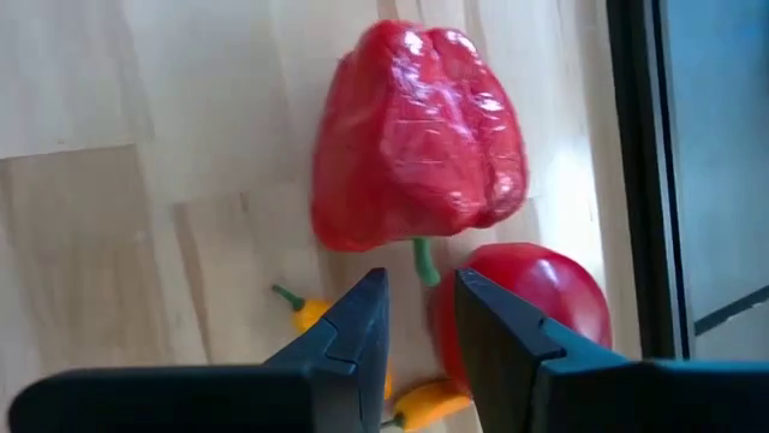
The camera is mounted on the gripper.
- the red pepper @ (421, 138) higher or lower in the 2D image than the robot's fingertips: higher
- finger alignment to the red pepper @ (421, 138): left by 0.002m, then up by 0.039m
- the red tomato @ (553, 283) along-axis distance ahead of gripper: 0.026m
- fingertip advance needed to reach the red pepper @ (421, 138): 0.011m
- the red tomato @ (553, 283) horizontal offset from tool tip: right by 0.047m
